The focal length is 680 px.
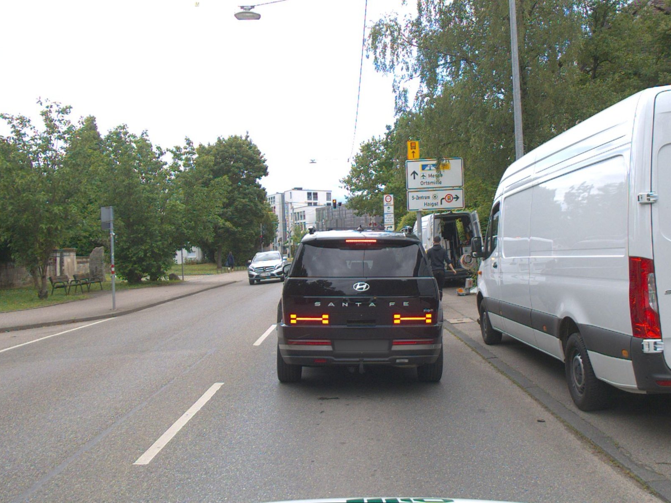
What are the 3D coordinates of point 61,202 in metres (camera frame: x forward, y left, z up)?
(24.75, 9.82, 1.69)

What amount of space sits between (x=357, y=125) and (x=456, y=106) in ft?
21.2

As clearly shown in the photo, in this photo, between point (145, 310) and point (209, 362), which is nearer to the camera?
point (209, 362)

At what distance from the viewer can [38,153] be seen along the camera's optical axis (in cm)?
2204

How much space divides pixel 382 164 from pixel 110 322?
46633mm

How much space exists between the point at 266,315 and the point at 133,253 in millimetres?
18876

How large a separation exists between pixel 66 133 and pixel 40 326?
8400 millimetres

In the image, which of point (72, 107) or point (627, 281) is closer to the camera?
point (627, 281)

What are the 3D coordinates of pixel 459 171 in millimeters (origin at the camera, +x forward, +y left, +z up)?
(23595, -4359, 2689)

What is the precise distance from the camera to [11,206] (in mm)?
22056

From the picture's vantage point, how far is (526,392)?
7250 millimetres

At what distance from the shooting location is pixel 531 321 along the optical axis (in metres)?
7.72

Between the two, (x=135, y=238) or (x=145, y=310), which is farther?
(x=135, y=238)

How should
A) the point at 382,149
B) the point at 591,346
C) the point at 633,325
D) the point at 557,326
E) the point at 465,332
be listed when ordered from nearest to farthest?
the point at 633,325
the point at 591,346
the point at 557,326
the point at 465,332
the point at 382,149

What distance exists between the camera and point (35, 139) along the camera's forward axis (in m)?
22.5

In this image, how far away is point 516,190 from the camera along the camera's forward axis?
340 inches

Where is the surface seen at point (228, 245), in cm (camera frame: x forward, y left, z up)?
(6040, 943, 51)

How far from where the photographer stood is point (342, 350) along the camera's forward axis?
699 centimetres

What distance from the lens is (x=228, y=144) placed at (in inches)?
2390

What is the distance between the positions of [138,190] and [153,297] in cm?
727

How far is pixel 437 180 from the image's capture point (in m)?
23.7

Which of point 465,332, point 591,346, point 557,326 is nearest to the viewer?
point 591,346

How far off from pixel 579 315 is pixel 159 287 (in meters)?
28.7
